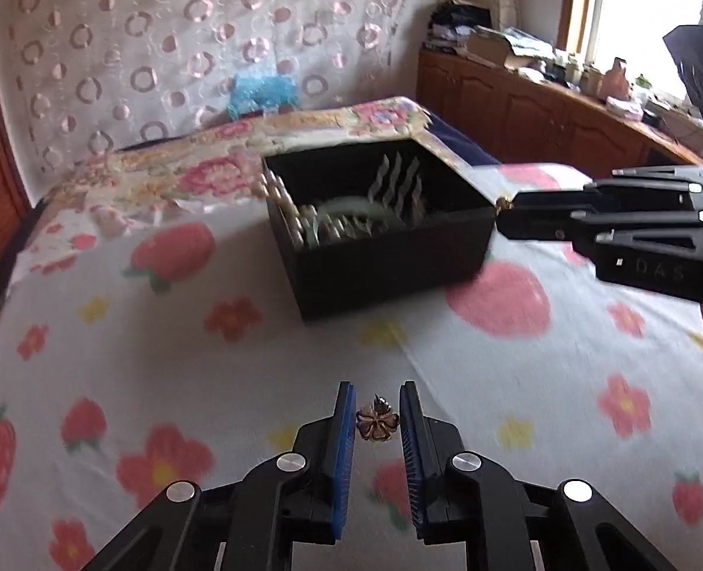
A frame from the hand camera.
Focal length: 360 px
1. I'm trying to figure out if the spot at <498, 363> or the spot at <225, 32> is closer to the camera. Which?
spot at <498, 363>
2. depth from camera for the spot at <671, 161>
I need it in cm. Number only.
82.4
3. How far is the spot at <446, 6> from where the picture was taken in cm? Number only.
161.9
